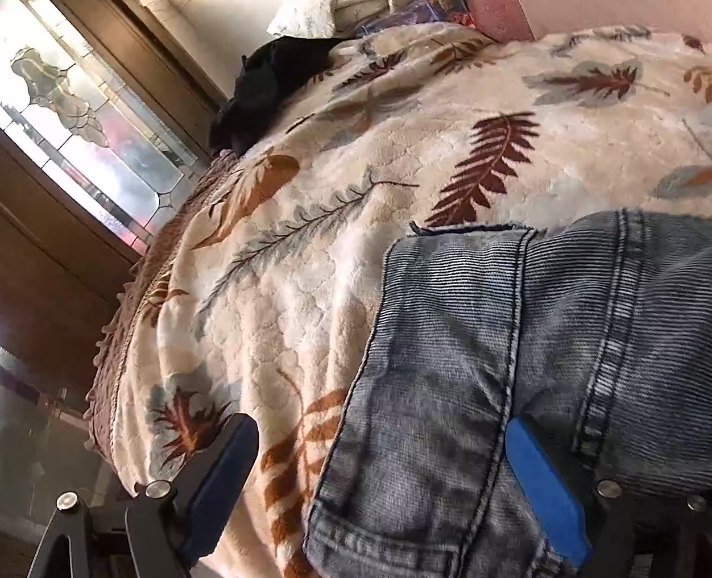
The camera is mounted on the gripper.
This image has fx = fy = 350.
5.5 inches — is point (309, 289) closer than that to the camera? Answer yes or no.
No.

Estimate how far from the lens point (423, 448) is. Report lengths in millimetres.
~111 millimetres.

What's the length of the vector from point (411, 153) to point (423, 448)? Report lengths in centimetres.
~25 centimetres.

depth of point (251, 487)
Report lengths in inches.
~7 inches.

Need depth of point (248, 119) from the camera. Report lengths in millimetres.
~555 millimetres.

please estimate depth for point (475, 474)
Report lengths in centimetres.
~10 centimetres.

